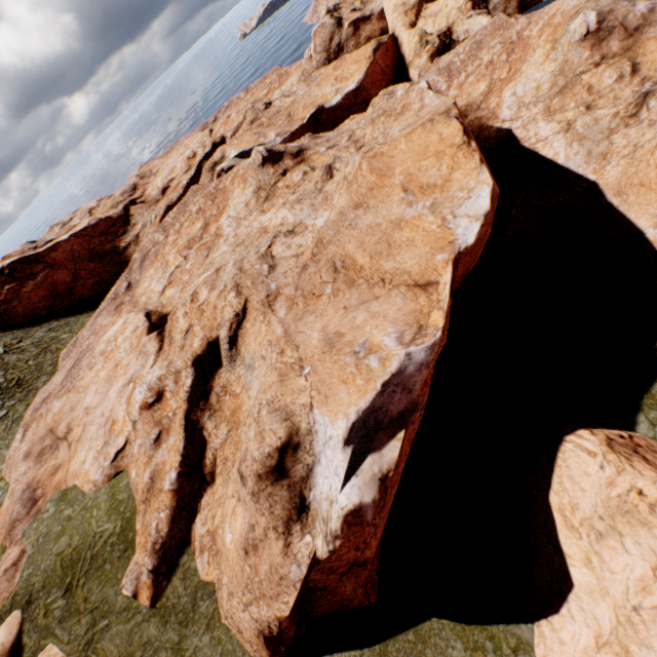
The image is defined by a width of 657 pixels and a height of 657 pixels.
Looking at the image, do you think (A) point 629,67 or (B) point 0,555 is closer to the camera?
(B) point 0,555

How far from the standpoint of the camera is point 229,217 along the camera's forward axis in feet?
105

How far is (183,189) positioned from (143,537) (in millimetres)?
44399

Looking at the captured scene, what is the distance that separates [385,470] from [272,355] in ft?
25.1

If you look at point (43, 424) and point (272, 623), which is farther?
point (43, 424)

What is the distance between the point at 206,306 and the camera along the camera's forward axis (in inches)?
829

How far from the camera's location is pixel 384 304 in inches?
642

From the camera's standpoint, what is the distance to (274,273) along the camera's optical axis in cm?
2048

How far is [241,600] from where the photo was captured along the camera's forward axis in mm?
13062

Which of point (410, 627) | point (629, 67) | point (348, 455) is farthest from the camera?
point (629, 67)

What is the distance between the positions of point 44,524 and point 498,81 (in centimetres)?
4711

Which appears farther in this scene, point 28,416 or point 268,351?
point 28,416

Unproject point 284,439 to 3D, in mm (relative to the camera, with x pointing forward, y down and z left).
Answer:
(13328, 4519, 1770)

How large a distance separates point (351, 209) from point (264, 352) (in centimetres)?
1064

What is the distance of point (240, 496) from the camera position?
1492 cm

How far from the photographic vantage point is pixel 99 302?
41.0 m

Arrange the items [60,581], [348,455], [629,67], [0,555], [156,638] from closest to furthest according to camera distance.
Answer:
[348,455]
[156,638]
[60,581]
[0,555]
[629,67]

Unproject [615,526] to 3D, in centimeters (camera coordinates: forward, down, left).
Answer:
(1127, 678, -985)

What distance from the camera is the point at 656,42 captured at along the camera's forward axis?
21938 millimetres

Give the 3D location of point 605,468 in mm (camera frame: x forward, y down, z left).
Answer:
(12336, 5262, -10389)

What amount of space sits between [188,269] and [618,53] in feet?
122

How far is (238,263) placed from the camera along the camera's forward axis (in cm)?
2214

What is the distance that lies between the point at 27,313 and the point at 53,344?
920cm
